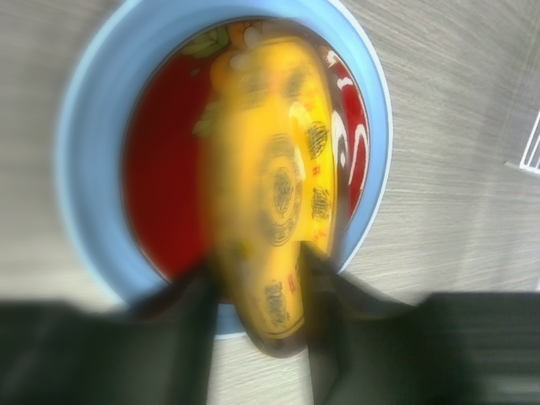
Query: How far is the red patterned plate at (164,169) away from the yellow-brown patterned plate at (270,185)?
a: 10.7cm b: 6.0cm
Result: b
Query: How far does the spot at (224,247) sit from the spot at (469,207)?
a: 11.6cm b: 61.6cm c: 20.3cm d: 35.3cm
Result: d
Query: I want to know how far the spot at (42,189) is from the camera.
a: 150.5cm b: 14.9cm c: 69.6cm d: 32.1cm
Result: b
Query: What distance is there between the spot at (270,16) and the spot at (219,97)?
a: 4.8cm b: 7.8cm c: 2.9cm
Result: a
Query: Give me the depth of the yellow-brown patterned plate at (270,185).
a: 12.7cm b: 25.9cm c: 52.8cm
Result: a
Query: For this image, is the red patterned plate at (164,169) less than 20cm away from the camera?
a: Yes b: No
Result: a
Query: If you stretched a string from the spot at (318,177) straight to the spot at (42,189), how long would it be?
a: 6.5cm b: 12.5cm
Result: b
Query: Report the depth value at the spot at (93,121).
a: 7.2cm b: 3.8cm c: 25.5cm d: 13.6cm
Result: d
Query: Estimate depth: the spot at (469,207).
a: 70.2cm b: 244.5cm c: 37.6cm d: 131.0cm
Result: c
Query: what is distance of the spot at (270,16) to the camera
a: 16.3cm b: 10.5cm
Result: a
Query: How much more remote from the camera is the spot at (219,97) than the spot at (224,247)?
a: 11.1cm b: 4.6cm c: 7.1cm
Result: b
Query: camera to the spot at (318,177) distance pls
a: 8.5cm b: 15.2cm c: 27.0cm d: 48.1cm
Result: b
